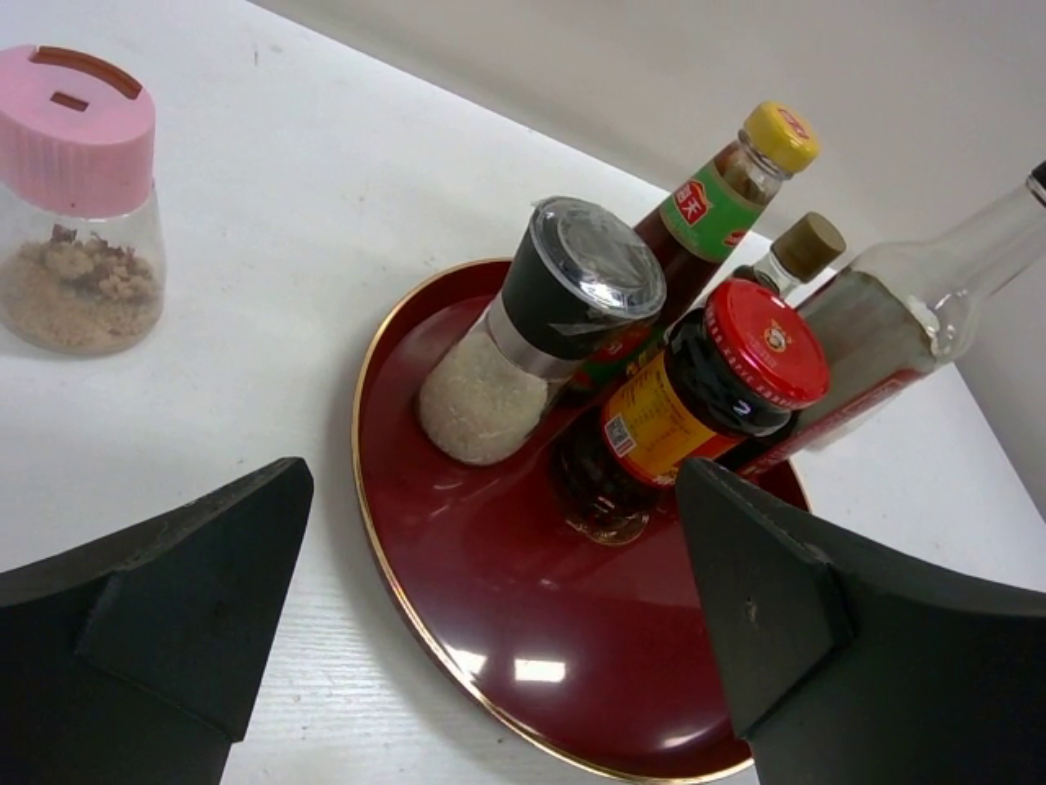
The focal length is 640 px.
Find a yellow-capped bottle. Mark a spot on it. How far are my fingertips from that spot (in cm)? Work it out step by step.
Where the fingertips would meet: at (490, 472), depth ≈ 14.9 cm
Yellow-capped bottle: at (782, 134), depth ≈ 25.9 cm
Ahead = object depth - fingertip depth = 25.9 - 14.9 = 11.0 cm
Right of the fingertips ≈ 11.6 cm
Down from the fingertips ≈ -12.6 cm
Total distance = √(ahead² + right² + down²) = √(11.0² + 11.6² + (-12.6)²) = 20.4 cm
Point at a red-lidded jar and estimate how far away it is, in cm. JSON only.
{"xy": [760, 340], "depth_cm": 26.8}
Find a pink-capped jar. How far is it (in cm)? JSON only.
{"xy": [74, 131], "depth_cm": 19.7}
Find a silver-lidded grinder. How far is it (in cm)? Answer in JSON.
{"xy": [581, 270], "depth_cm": 23.5}
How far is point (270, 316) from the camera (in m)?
0.32
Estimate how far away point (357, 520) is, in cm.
28.8
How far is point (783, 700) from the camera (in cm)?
9.3
